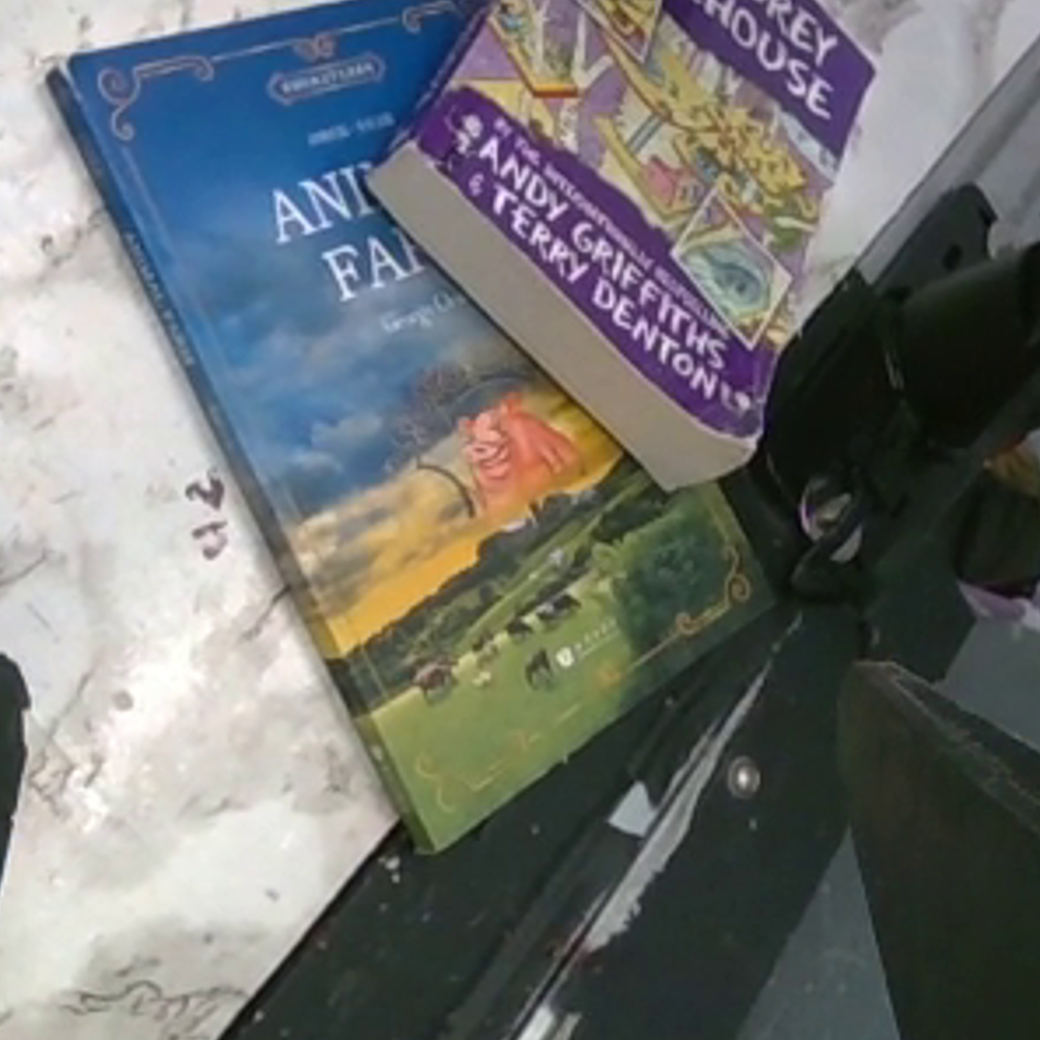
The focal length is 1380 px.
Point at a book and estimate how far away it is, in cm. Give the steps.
Location: (498, 583)
Opposite edges: (257, 18), (593, 730)
Size in pixels = √((593 − 257)² + (730 − 18)²) = 787 px
Real size ≈ 20.8 cm
Depth = focal length × real size ÷ size in pixels = 1380 × 20.8 ÷ 787 = 36.5 cm
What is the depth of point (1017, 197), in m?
0.591
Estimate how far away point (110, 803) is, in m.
0.300
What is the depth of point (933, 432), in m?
0.486
